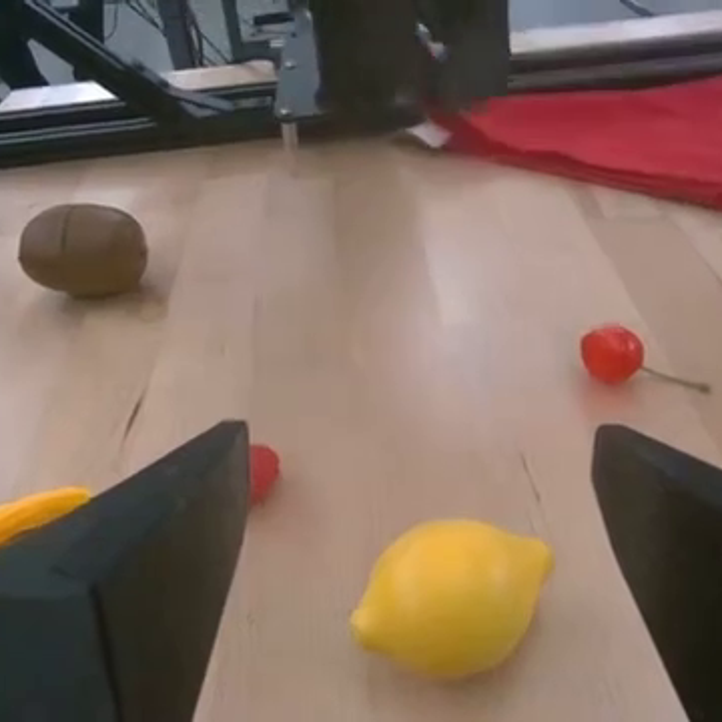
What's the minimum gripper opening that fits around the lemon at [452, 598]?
About 1.8 in.
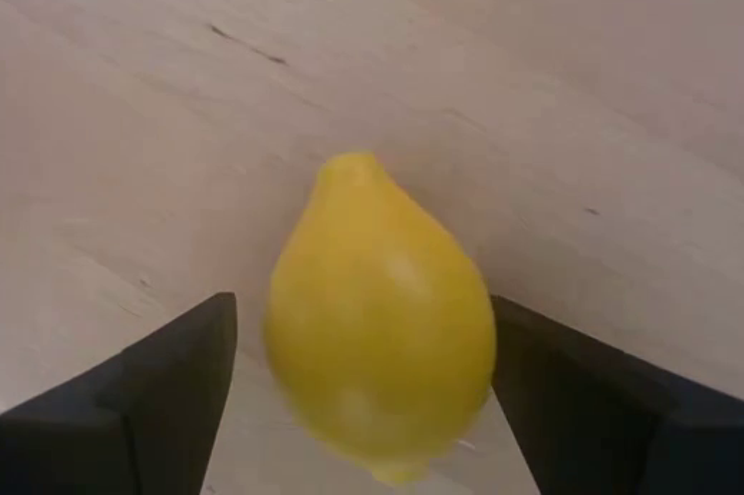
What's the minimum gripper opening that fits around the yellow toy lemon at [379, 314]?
About 1.9 in.
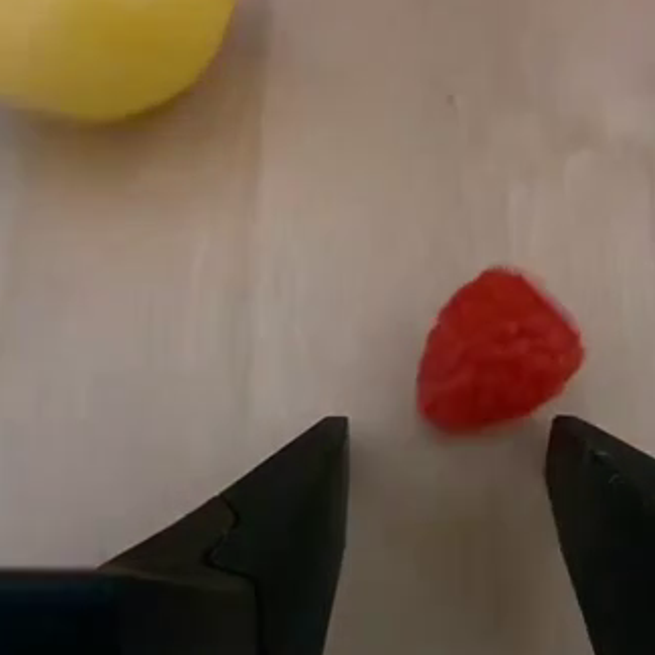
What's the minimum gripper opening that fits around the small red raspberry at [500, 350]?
About 1.1 in.
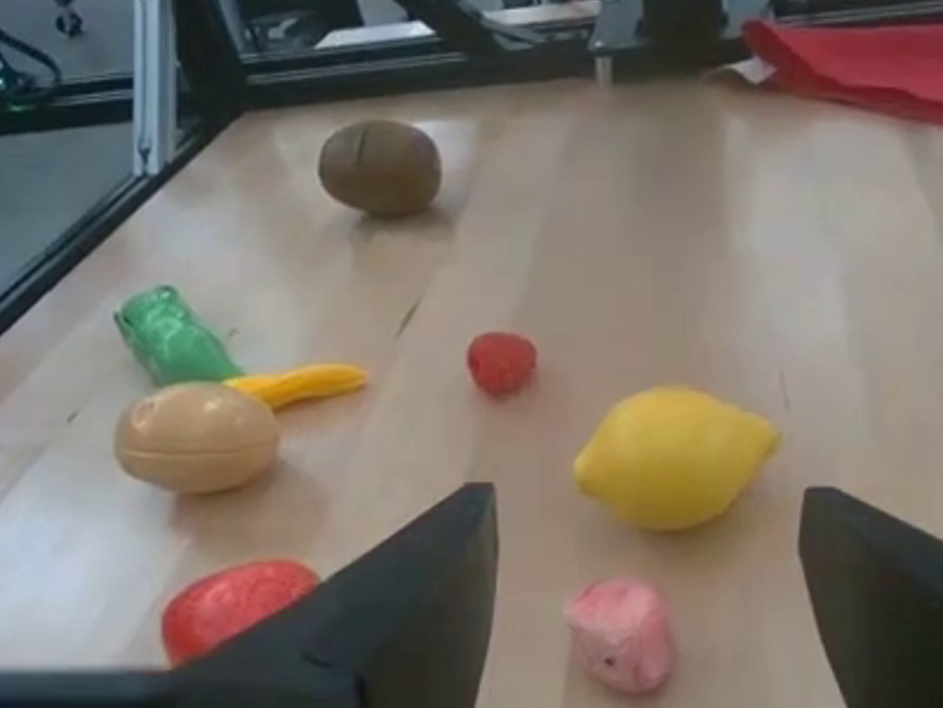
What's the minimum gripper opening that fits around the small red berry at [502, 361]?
About 1.0 in.
